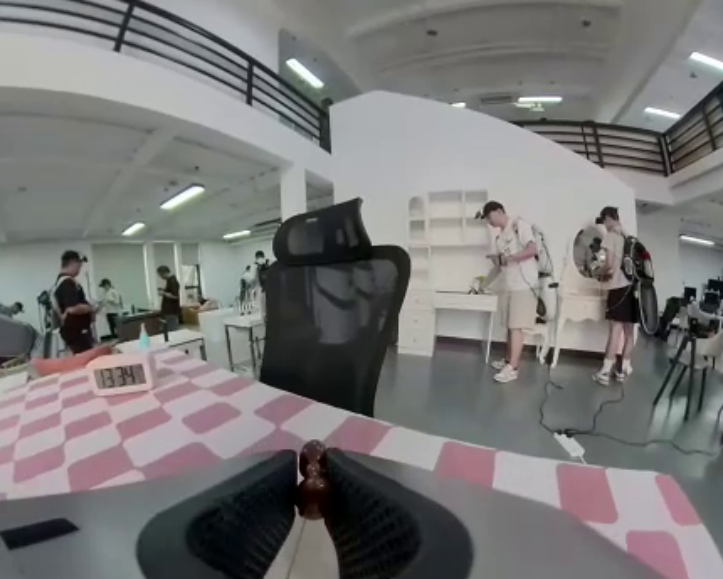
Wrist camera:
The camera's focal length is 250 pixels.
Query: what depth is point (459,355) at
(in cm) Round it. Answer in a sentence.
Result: Seen from the camera, point (459,355) lies at a depth of 308cm.
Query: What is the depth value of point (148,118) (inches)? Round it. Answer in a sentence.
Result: Relative to the camera, point (148,118) sits at a depth of 61in.
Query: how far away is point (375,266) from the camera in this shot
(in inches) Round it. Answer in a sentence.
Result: Measured from the camera, point (375,266) is 27in away.
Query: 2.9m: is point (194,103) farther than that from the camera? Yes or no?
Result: No
